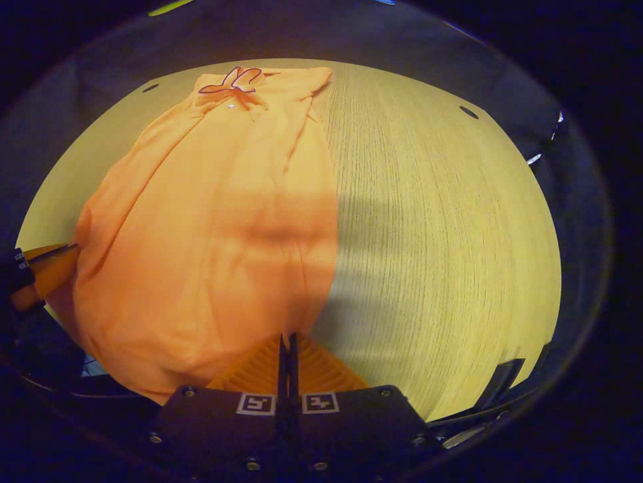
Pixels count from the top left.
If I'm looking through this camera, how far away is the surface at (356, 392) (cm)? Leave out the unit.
6.7
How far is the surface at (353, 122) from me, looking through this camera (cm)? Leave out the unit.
21.8
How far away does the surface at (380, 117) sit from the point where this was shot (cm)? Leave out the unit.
23.2
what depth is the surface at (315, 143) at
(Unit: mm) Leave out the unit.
189
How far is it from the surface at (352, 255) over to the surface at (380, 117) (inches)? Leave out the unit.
8.7
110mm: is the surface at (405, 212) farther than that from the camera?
yes
